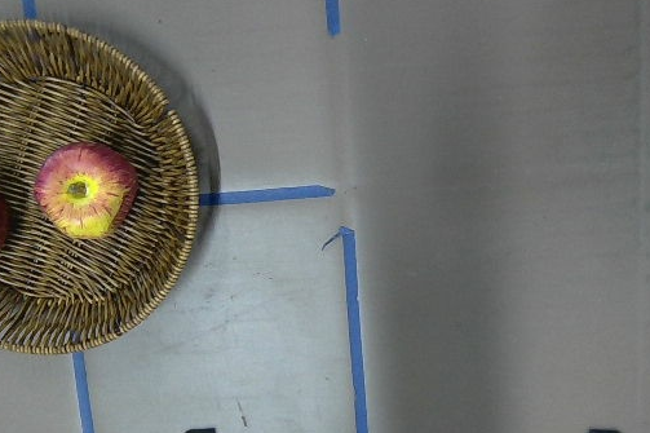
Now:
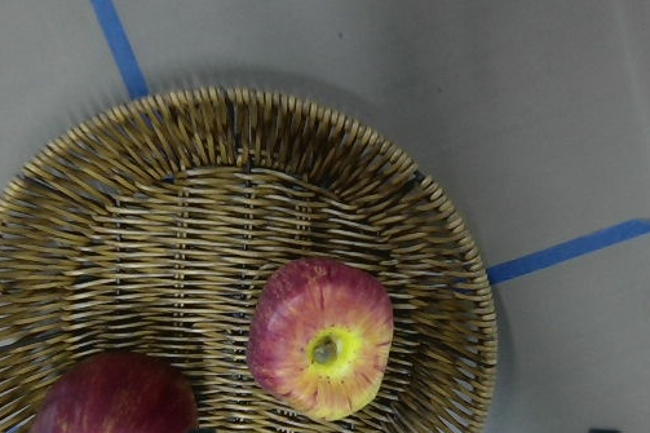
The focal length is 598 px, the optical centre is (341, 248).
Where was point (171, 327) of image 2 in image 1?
[11, 174]
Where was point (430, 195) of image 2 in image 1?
[172, 122]
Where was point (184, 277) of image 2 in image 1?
[27, 143]
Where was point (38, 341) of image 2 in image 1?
out of view
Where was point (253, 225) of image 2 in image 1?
[78, 122]
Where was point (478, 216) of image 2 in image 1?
[221, 156]
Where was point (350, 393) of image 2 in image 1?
[82, 216]
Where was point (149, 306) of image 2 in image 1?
[1, 157]
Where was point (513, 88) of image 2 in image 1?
[257, 81]
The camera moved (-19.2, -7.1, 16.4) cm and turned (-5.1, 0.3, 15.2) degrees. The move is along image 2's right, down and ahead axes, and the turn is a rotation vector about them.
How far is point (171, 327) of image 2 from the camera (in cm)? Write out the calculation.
Match in image 1: (11, 174)
Lens distortion: small
Without the rotation = (11, 174) rotated by (5.1, -0.3, -15.2) degrees = (-11, 211)
Disparity in x = -11 − 171 = -182 px
Pixels from centre = -11 − 341 = -352 px
Depth = (focal length × move right − pixels from centre × move ahead) ÷ disparity = (598 × (-19.2) − (-352) × 16.4) ÷ (-182) = (-11481.6 − (-5772.8)) ÷ (-182) = -5708.8 ÷ (-182) = 31.4 cm
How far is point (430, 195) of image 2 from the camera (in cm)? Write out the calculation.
Match in image 1: (172, 122)
Lens distortion: small
Without the rotation = (172, 122) rotated by (5.1, -0.3, -15.2) degrees = (130, 116)
Disparity in x = 130 − 430 = -300 px
Pixels from centre = 130 − 341 = -211 px
Depth = (focal length × move right − pixels from centre × move ahead) ÷ disparity = (598 × (-19.2) − (-211) × 16.4) ÷ (-300) = (-11481.6 − (-3460.4)) ÷ (-300) = -8021.2 ÷ (-300) = 26.7 cm
